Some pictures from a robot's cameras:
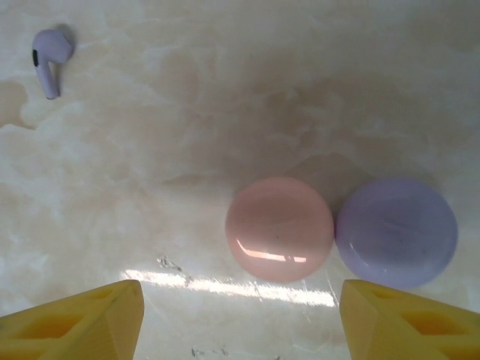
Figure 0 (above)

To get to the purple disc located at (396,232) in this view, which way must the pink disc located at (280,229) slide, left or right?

right

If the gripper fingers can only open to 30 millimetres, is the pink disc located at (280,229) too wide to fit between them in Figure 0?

Yep

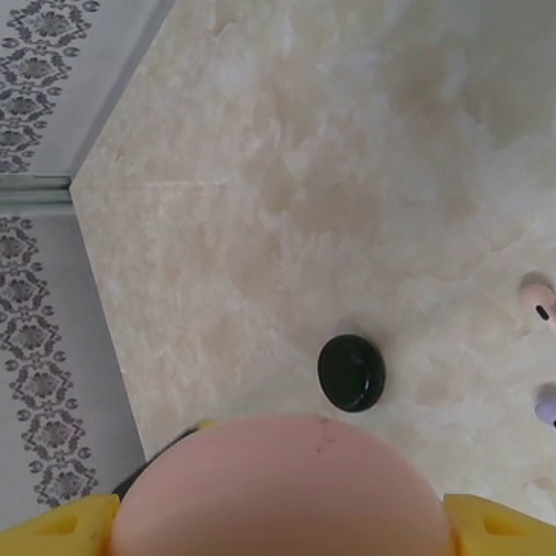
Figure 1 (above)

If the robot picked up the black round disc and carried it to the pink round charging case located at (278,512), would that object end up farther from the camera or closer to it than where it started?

closer

